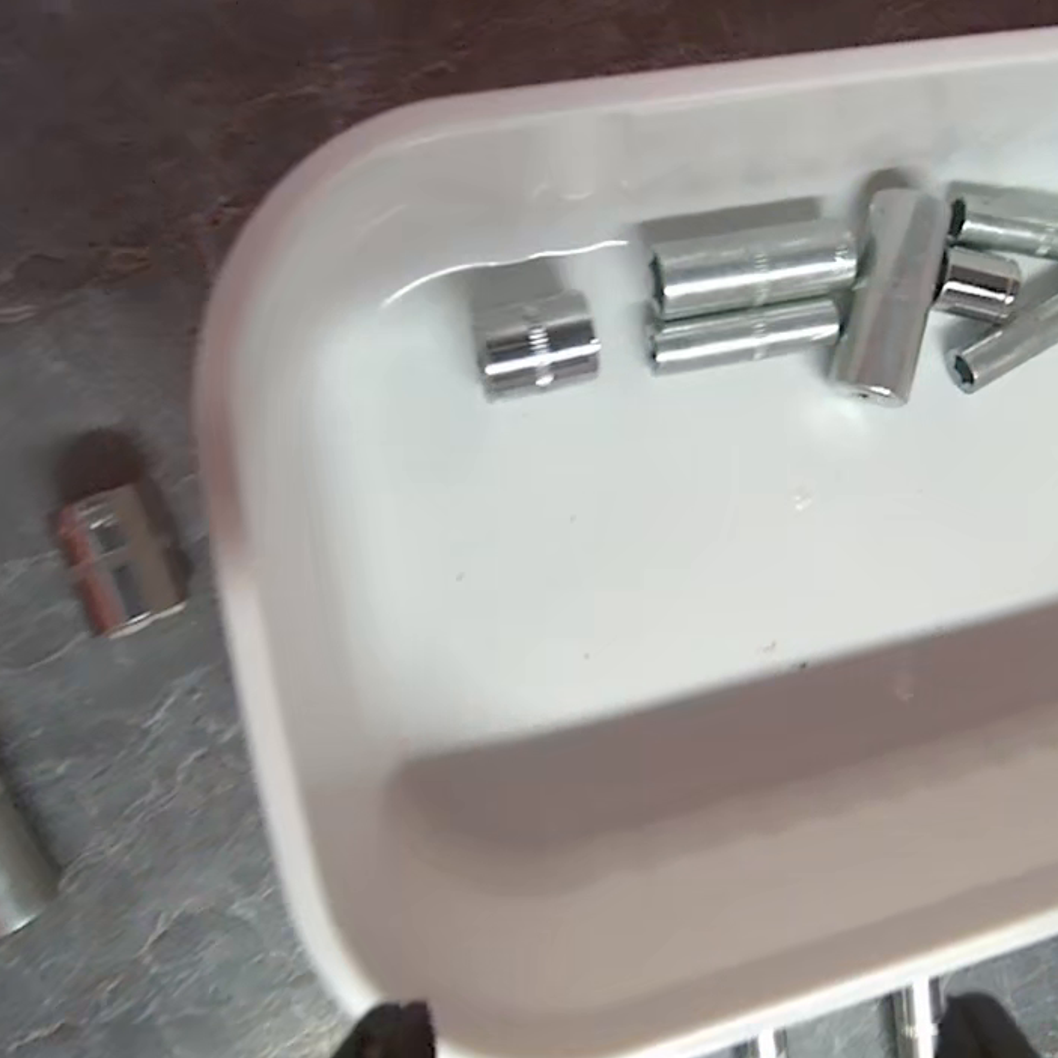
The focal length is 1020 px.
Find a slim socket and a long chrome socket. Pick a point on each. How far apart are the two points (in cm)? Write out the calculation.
Slim socket: pixel (1046, 321), depth ≈ 25.9 cm
Long chrome socket: pixel (876, 358), depth ≈ 24.1 cm
Gap across the image ≈ 4.8 cm
Depth gap = 25.9 - 24.1 = 1.8 cm
Distance = √(gap across the image² + depth gap²) = √(4.8² + 1.8²) = 5.1 cm
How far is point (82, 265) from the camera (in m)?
0.215
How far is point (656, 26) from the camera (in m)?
0.244
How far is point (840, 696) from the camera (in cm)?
25.5
